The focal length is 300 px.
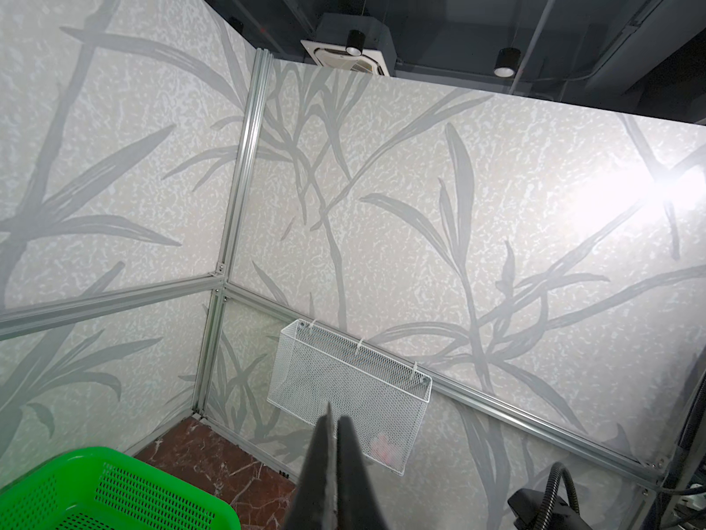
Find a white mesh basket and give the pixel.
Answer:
[350, 381]

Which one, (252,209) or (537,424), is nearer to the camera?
(537,424)

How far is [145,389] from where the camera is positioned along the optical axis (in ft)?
2.31

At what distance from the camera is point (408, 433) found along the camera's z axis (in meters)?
0.64

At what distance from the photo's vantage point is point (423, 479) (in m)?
0.73

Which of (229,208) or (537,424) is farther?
(229,208)

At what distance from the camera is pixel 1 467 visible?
0.46m

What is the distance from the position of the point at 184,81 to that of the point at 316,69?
0.984 feet

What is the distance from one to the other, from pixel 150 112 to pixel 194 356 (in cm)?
60.5

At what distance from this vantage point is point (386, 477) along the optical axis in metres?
0.75

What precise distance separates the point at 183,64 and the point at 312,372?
0.65 meters

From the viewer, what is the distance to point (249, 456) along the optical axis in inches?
30.35

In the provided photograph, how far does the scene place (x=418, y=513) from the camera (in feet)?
2.42

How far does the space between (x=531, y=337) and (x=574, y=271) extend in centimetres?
14.6

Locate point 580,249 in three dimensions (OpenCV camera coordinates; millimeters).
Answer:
(434, -28, 598)

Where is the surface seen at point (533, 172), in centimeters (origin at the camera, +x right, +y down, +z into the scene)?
(35.3, -17.0, 60.6)

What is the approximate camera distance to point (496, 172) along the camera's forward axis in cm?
62.5
